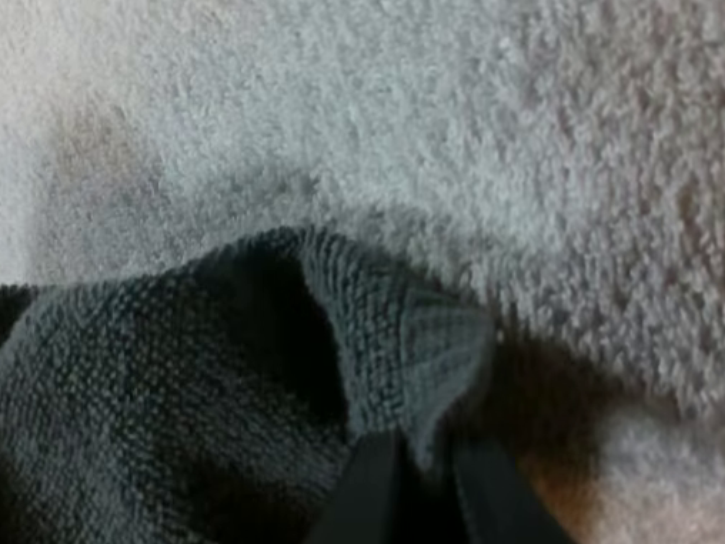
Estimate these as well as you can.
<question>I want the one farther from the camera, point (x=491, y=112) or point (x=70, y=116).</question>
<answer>point (x=70, y=116)</answer>
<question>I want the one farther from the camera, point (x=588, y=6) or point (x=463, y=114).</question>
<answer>point (x=463, y=114)</answer>
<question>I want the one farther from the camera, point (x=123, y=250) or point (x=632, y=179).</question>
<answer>point (x=123, y=250)</answer>
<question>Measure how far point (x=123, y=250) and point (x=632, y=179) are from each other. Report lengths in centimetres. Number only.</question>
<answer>17.0</answer>
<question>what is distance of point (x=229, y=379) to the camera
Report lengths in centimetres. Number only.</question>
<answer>16.1</answer>
